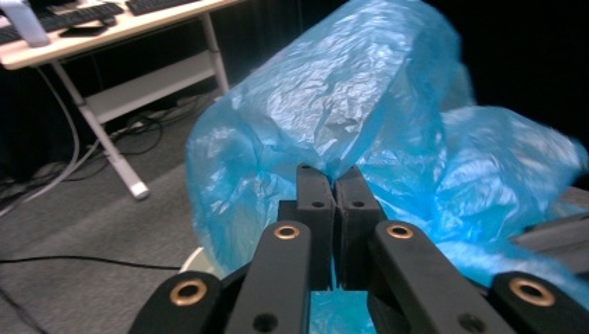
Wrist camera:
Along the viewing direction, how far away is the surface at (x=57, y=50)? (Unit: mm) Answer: 973 mm
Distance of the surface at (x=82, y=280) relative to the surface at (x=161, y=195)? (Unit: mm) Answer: 464 mm
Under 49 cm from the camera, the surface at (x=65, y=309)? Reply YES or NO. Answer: NO
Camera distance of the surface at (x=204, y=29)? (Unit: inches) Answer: 66.9 in
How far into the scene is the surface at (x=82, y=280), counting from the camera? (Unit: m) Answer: 1.176 m
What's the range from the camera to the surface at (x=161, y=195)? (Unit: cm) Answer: 147.3 cm
